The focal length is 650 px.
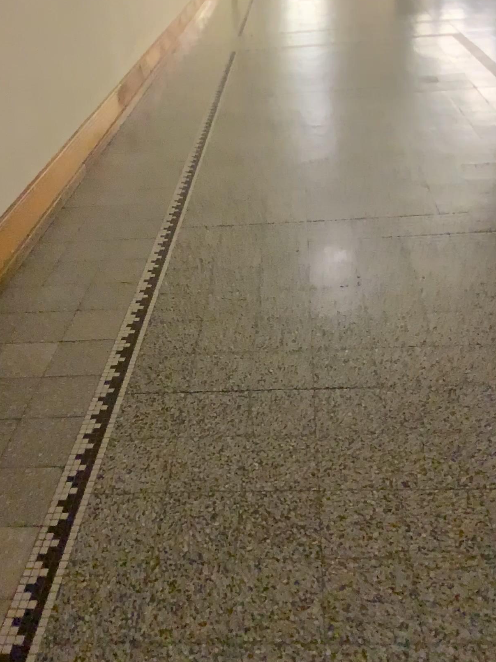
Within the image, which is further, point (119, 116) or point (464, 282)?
point (119, 116)

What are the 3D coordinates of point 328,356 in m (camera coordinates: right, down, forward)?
(0.26, 0.08, 2.12)

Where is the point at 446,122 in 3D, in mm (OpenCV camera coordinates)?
(1200, -1261, 3885)

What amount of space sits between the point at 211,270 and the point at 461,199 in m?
1.24

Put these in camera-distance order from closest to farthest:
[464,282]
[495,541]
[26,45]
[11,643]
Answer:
[11,643], [495,541], [464,282], [26,45]

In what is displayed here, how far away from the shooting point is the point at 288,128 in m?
4.04

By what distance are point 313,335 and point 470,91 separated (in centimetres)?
299

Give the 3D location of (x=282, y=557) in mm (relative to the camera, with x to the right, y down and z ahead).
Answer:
(80, 518, 1519)

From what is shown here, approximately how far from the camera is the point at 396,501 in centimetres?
162

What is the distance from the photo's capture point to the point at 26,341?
234 centimetres

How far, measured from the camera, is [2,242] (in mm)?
2673

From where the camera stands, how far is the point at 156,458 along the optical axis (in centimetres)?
182

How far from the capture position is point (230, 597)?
1.45 metres

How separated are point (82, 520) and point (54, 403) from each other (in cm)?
49

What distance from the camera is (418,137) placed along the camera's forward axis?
371 cm

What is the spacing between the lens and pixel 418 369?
6.65 ft

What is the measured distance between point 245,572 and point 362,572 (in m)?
0.26

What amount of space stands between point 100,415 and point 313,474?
68 cm

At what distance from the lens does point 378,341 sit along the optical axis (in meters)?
2.16

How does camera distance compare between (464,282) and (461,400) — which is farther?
(464,282)

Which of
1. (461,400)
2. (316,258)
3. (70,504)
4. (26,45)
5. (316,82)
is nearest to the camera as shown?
(70,504)

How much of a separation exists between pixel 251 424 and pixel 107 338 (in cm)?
70
